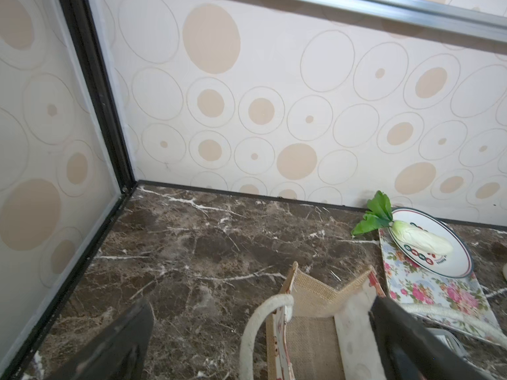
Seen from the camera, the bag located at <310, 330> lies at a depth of 372 millimetres.
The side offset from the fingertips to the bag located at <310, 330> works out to 83 millimetres to the right.
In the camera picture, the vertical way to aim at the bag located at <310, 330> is down.
